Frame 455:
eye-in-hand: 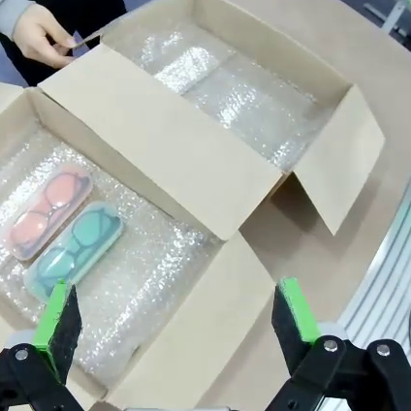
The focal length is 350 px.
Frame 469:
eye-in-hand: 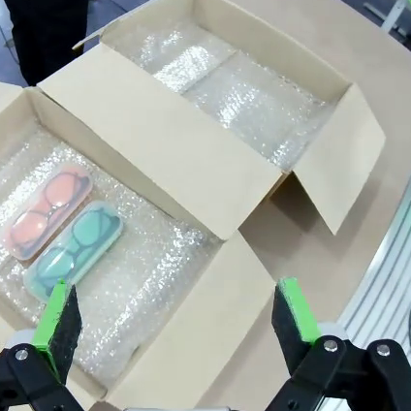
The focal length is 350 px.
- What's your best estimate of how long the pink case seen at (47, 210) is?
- 162 mm
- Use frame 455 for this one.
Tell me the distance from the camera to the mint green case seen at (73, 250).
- 450 mm
